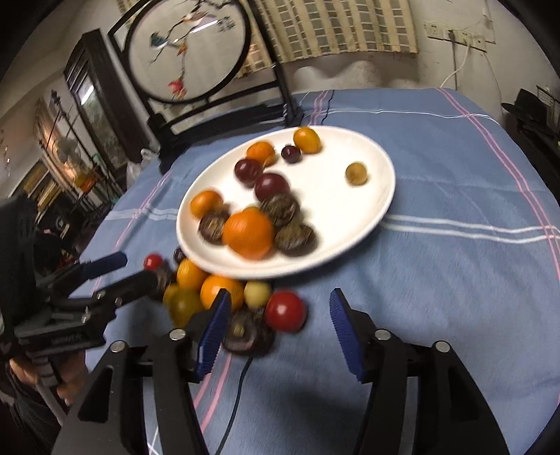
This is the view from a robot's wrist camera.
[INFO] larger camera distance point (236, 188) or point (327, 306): point (236, 188)
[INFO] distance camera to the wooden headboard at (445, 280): wooden headboard not found
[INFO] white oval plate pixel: (350, 224)
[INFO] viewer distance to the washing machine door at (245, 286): no washing machine door in view
